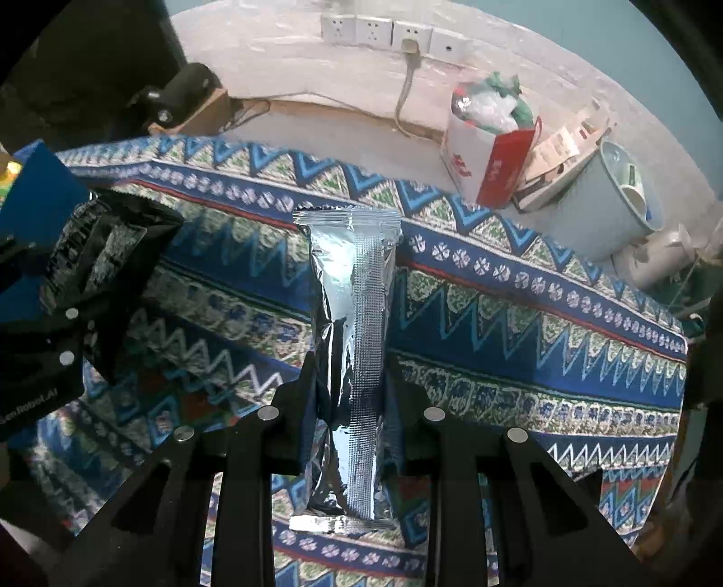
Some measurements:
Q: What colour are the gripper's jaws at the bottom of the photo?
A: Black
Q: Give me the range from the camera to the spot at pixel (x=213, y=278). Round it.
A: around 0.17 metres
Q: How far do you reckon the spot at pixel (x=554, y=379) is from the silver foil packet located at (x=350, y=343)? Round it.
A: around 0.15 metres
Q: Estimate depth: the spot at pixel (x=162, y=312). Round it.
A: around 0.16 metres
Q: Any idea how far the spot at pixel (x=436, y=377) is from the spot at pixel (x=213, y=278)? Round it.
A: around 0.15 metres
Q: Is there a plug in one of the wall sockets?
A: Yes, there is.
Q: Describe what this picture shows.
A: A black gripper holds a long, shiny silver packet above a table covered with a blue patterned cloth, with wall sockets, a bag and a bucket in the background.
